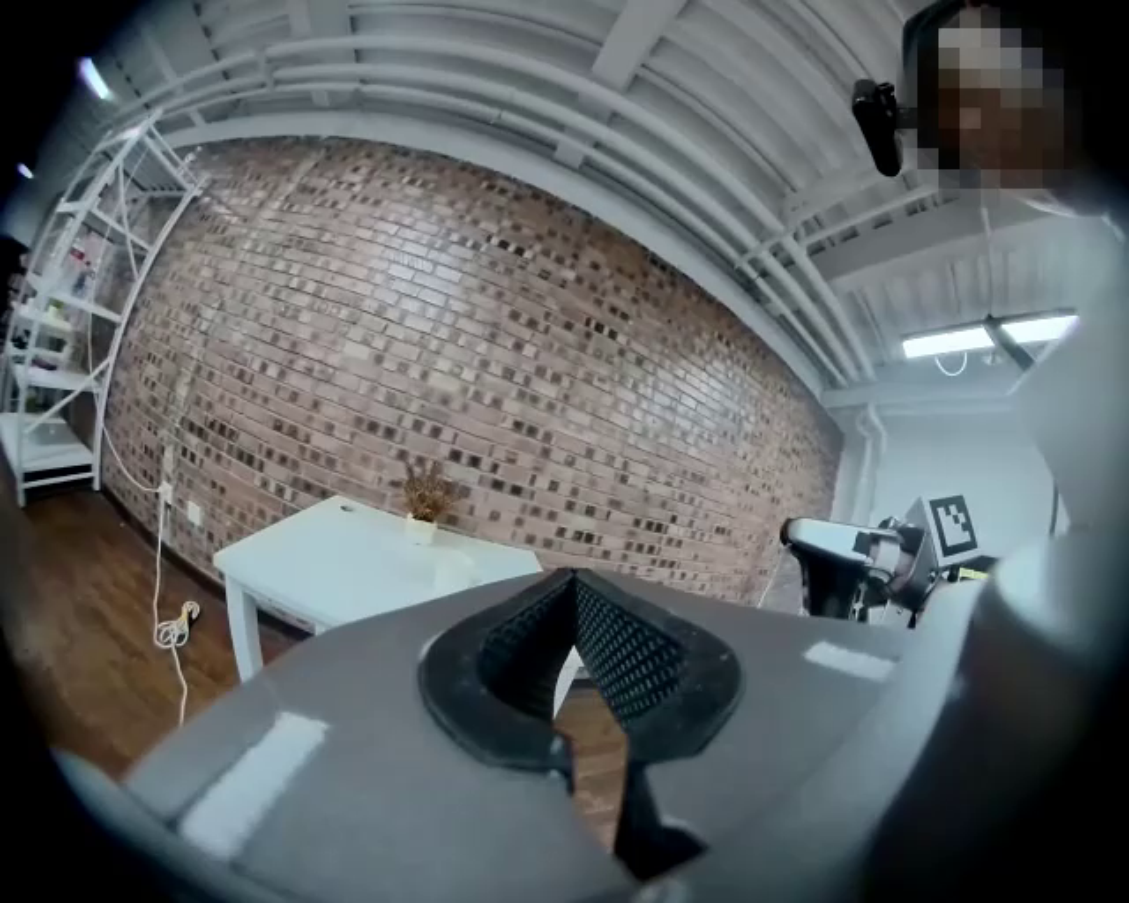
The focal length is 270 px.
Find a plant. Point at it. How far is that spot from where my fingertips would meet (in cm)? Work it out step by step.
Where the fingertips would meet: at (586, 568), depth ≈ 11.0 cm
Plant: at (429, 494), depth ≈ 72.8 cm
Forward = object depth - fingertip depth = 72.8 - 11.0 = 61.8 cm
Right of the fingertips ≈ -41.6 cm
Down from the fingertips ≈ 9.0 cm
Straight-line distance = sqrt(forward^2 + right^2 + down^2) = sqrt(61.8^2 + (-41.6)^2 + 9.0^2) = 75.0 cm
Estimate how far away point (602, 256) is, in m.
1.126
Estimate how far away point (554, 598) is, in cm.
9.3
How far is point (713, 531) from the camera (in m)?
1.414
